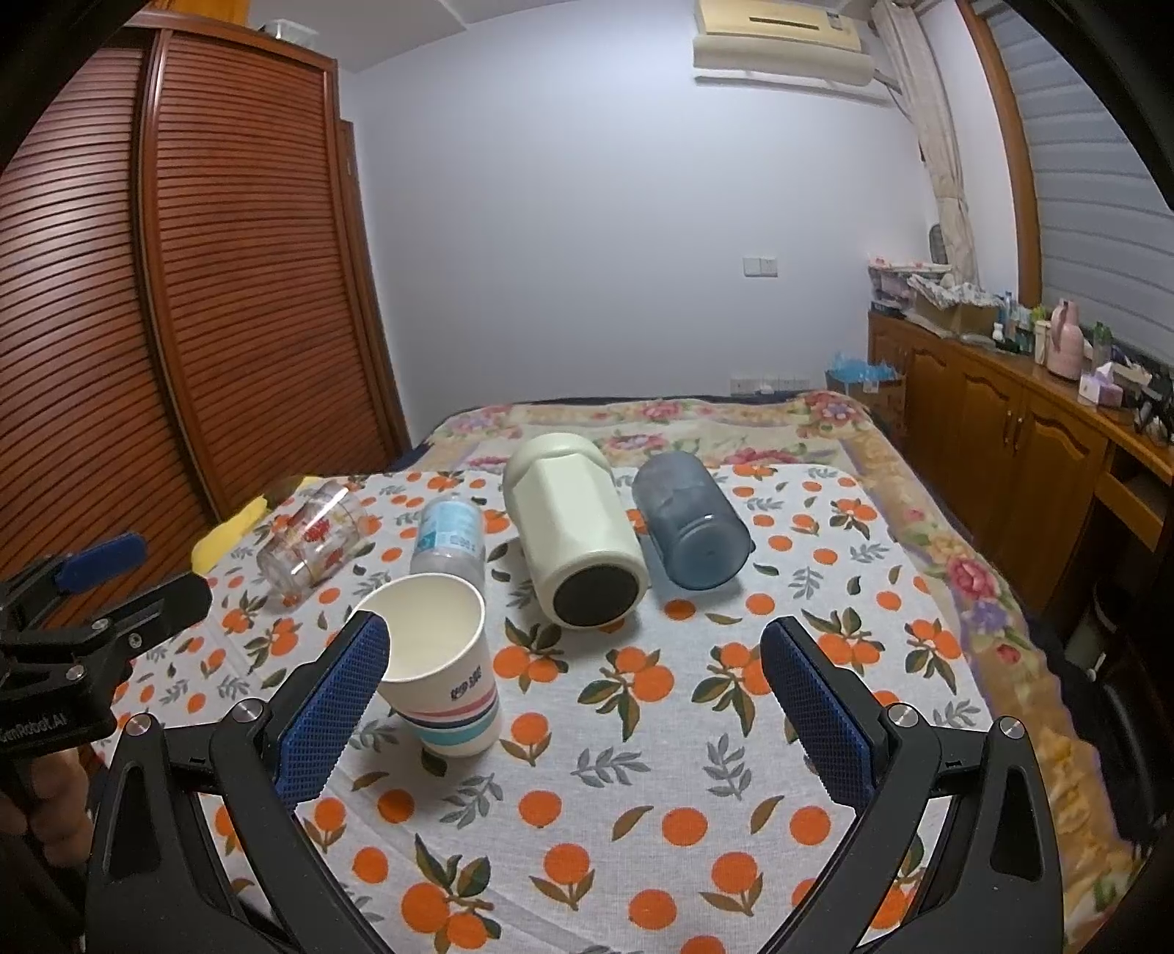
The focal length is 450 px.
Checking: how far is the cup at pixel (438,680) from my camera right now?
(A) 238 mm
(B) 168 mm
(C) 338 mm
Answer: (B)
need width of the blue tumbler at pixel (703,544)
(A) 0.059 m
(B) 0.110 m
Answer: (A)
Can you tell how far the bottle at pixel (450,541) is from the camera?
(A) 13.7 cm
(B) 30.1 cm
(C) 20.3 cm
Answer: (B)
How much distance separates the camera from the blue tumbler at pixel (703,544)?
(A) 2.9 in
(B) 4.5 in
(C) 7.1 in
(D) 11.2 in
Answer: (D)
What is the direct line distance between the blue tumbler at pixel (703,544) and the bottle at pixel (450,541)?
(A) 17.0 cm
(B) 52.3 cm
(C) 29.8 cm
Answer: (A)
